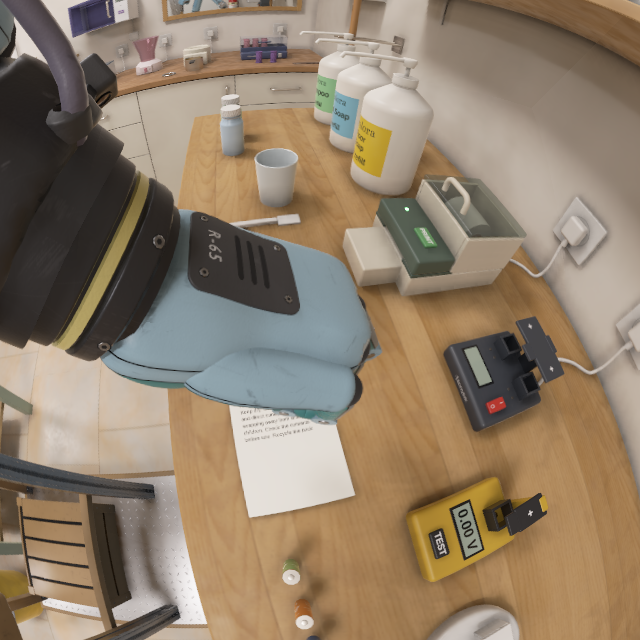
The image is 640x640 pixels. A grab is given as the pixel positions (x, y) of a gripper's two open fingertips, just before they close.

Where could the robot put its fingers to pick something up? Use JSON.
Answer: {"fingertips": [[508, 328], [545, 390]]}

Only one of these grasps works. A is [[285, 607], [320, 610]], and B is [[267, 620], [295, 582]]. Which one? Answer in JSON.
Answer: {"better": "A", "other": "slips"}

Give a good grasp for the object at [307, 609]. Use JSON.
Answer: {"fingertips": [[282, 612], [322, 608]]}

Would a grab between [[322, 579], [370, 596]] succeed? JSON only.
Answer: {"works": false, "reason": "misses"}

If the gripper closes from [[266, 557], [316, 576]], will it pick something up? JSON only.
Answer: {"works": true}

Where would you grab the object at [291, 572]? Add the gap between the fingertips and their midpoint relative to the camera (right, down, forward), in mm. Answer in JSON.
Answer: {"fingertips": [[270, 567], [310, 569]], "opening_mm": 35, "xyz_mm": [-26, 220, 215]}

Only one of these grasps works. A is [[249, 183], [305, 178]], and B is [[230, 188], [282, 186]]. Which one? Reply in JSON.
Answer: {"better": "A", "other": "finger_hits_object"}

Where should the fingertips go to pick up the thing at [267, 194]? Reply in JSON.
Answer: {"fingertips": [[250, 181], [301, 180]]}

